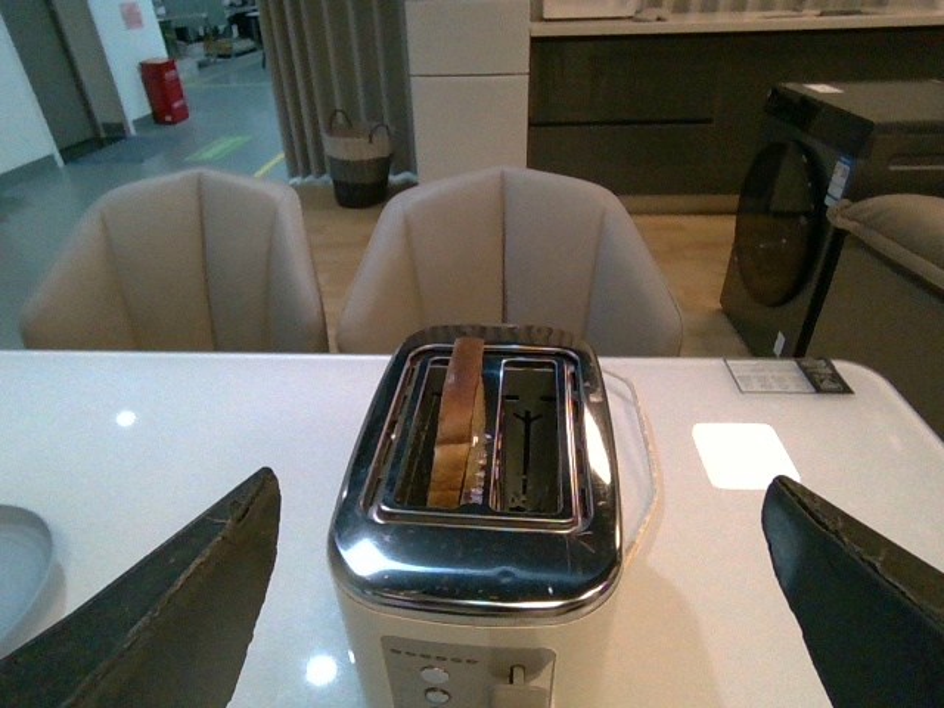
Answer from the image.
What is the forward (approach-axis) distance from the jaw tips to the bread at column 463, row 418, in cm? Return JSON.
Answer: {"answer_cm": 19.9}
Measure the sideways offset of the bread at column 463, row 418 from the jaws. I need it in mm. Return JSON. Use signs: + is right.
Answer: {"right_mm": -13}
